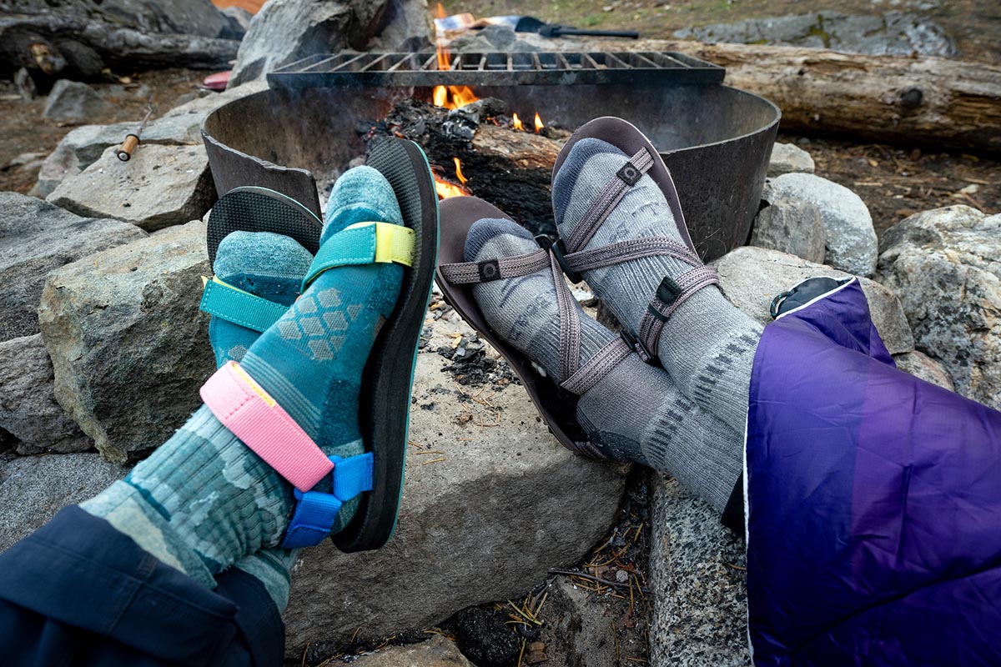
the gray sandal at pixel (520, 363) width (real)	0.08 m
depth reading for the burning log at pixel (485, 156)	0.86 m
required jaw opening for the burning log at pixel (485, 156)	0.12 m
width (the gray wool sock at pixel (632, 285))	0.07 m
